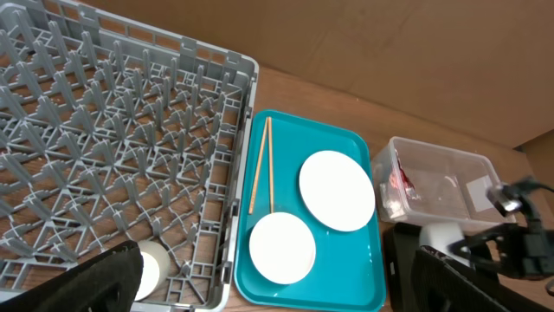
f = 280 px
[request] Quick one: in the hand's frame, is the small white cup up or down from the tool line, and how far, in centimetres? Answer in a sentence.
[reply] Measured in the wrist cam image, the small white cup's vertical distance from the end effector's aim line is 20.1 cm down.
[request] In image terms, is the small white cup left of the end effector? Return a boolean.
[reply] true
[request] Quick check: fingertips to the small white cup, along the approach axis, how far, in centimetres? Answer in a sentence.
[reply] The forward offset of the small white cup from the gripper's fingertips along the gripper's pointing direction is 17.5 cm.
